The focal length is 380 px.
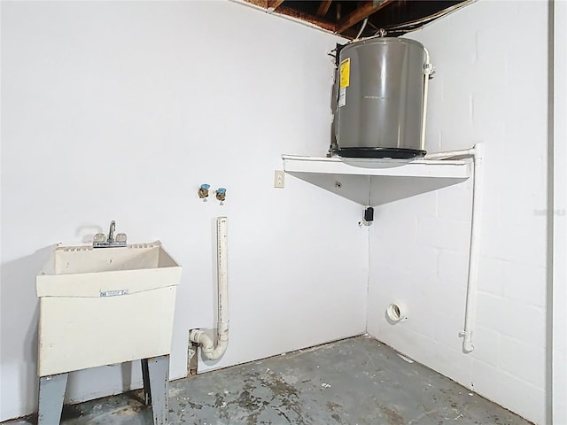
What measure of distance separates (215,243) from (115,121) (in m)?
0.80

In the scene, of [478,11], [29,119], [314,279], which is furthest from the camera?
[314,279]

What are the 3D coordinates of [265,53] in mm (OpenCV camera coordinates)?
(-107, -936, 2242)

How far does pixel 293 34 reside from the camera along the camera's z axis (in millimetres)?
2344

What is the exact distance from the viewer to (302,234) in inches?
96.3

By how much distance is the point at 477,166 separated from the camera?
6.49 ft

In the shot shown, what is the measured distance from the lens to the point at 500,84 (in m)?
1.91

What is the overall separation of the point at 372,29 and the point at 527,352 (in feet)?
7.12

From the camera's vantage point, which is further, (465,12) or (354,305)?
(354,305)

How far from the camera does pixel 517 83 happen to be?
1827 millimetres

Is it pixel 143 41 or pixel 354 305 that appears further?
pixel 354 305

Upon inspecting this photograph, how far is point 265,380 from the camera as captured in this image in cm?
210

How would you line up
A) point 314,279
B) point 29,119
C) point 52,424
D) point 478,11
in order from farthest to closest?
point 314,279, point 478,11, point 29,119, point 52,424

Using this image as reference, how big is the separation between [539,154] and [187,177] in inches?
67.4

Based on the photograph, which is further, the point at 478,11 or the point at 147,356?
the point at 478,11

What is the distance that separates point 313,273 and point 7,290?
1639 millimetres

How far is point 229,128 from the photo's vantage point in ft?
7.02

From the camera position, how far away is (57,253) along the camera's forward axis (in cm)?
168

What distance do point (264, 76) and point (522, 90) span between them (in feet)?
4.39

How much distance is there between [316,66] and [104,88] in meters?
1.28

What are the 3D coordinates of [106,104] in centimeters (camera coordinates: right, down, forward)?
(-85, -52, 183)

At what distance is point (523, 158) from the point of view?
1808 millimetres

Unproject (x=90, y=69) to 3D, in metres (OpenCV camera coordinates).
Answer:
(-0.91, -0.67, 1.79)
